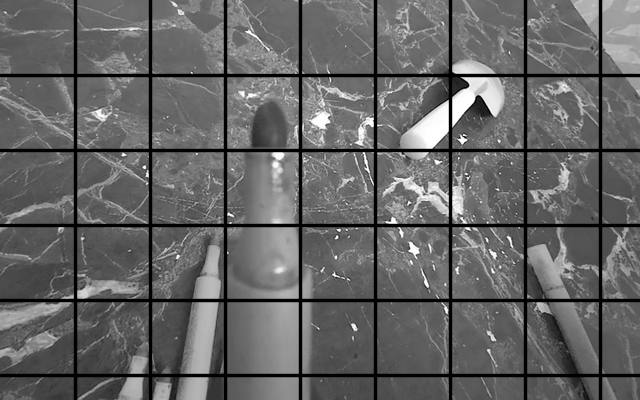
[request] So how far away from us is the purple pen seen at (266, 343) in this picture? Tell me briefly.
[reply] Around 0.056 m.
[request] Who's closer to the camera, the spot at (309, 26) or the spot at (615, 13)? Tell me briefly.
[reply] Going with the spot at (309, 26).
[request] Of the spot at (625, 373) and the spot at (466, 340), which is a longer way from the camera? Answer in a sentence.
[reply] The spot at (625, 373) sits farther back.
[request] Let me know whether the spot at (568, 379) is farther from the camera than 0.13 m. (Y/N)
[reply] Y
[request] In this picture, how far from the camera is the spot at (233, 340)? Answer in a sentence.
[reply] The spot at (233, 340) sits about 0.058 m away.
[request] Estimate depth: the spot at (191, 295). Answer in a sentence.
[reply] The camera is 0.213 m from the spot at (191, 295).
